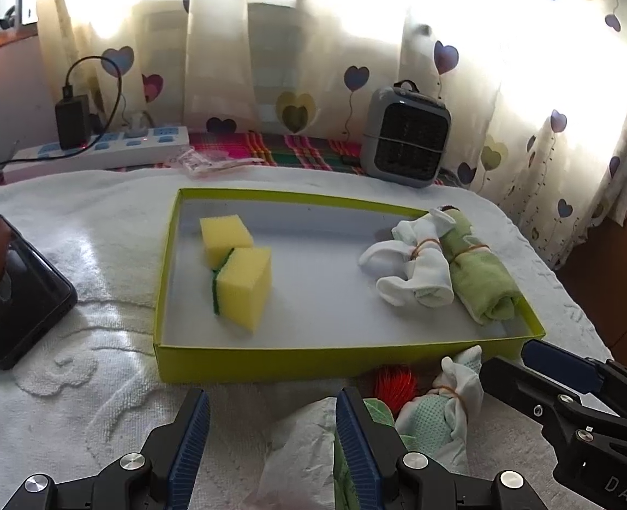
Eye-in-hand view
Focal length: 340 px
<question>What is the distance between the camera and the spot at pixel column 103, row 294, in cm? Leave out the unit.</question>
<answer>19.1</answer>
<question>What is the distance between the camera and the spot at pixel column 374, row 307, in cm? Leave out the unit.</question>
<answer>23.4</answer>
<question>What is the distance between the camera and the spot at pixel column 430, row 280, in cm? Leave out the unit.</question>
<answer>22.6</answer>
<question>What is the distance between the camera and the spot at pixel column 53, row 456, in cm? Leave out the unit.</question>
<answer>10.6</answer>
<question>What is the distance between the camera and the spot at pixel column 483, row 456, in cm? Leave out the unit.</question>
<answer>16.5</answer>
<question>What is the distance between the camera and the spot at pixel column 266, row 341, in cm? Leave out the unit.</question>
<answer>19.0</answer>
